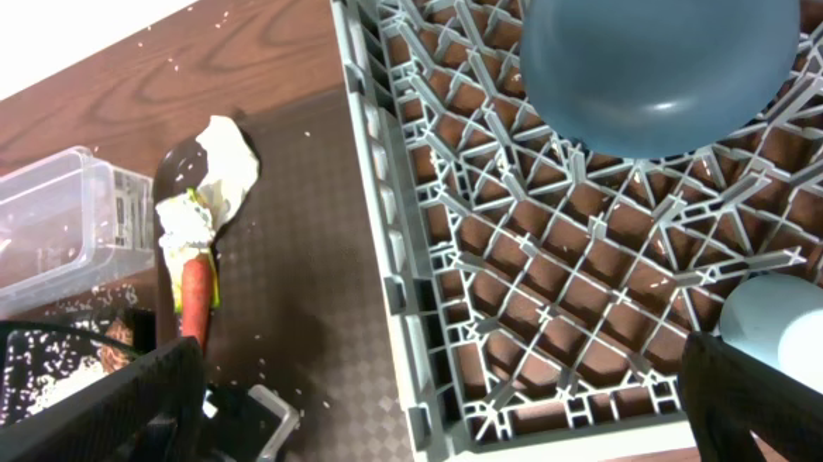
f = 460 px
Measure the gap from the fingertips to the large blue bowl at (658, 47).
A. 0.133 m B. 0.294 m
B
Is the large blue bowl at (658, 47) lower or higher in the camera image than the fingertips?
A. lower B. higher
B
